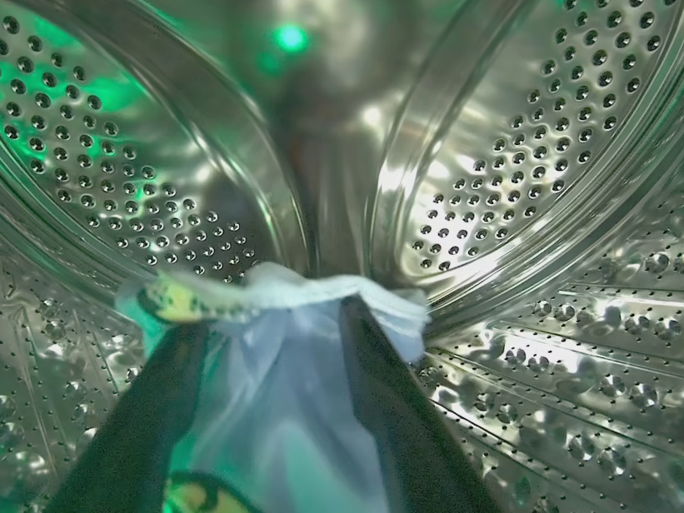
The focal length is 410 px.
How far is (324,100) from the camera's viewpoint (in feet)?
0.699

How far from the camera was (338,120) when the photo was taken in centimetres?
22.1

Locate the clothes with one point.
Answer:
(287,414)

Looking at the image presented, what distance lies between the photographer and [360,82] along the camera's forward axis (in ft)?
0.691

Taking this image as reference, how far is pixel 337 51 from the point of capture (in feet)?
0.651
